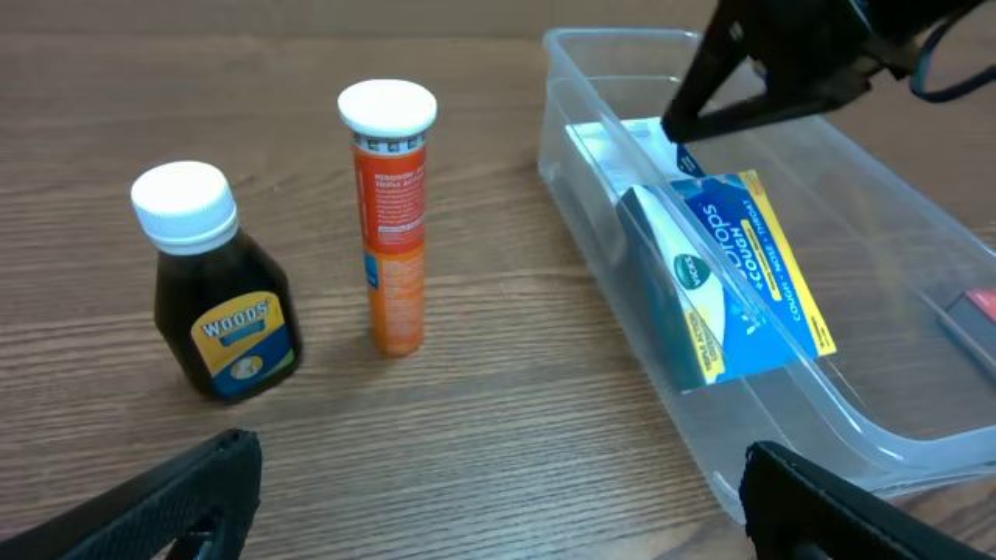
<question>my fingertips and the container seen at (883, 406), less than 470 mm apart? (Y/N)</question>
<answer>Y</answer>
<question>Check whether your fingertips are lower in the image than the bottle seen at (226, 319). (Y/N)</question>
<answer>Y.</answer>
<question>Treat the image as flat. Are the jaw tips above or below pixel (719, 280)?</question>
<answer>In the image, the jaw tips are below pixel (719, 280).</answer>
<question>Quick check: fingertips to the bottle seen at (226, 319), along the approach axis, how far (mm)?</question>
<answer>101 mm or so.</answer>
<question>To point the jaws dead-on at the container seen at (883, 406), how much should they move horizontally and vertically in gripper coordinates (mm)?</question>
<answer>The gripper should go 212 mm to the right and 111 mm down.</answer>
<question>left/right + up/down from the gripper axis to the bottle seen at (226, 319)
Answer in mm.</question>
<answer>To center the bottle seen at (226, 319) on the tool axis, the gripper moves 108 mm to the left and 29 mm down.</answer>
